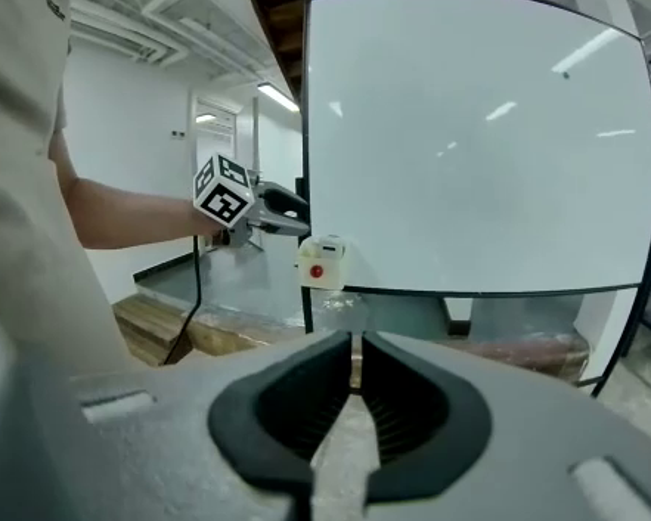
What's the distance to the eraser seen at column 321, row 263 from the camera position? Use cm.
approx. 54 cm
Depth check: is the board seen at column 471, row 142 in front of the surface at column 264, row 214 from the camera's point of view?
no
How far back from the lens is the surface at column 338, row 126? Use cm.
approx. 51 cm
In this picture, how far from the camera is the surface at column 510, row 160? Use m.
approx. 0.40 m
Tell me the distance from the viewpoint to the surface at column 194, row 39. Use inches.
approx. 53 in
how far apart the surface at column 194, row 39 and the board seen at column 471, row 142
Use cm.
approx. 258 cm
